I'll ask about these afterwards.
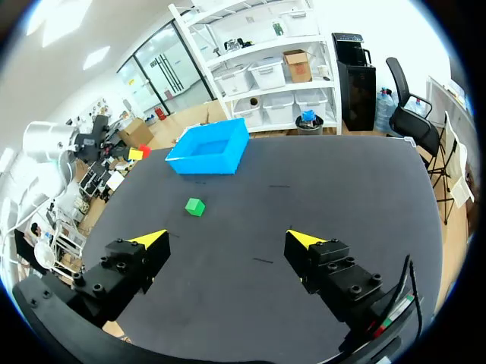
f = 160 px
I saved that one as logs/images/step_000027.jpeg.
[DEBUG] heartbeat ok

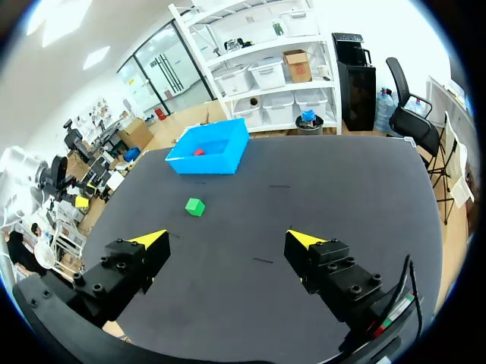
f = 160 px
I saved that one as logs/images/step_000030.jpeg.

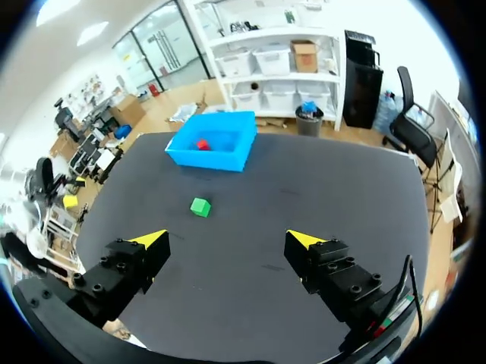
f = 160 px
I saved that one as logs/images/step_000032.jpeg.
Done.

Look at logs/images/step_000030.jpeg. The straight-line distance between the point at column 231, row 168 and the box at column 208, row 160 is 6.3 cm.
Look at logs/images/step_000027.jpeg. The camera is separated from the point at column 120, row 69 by 307.0 cm.
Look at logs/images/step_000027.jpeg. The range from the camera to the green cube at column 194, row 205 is 35.4 cm.
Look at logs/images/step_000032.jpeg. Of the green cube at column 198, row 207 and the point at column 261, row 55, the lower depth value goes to the green cube at column 198, row 207.
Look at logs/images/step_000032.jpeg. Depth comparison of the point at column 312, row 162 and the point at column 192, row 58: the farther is the point at column 192, row 58.
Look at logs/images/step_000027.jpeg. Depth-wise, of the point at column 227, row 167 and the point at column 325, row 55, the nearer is the point at column 227, row 167.
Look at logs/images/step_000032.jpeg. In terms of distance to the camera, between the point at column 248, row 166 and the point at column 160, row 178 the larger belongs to the point at column 160, row 178.
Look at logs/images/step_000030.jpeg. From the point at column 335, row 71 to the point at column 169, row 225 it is 143.4 cm.
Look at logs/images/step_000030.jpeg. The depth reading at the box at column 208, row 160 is 39.9 cm.
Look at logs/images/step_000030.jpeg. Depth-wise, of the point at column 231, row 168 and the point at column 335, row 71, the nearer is the point at column 231, row 168.
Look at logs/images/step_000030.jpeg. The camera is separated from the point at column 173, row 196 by 45.2 cm.
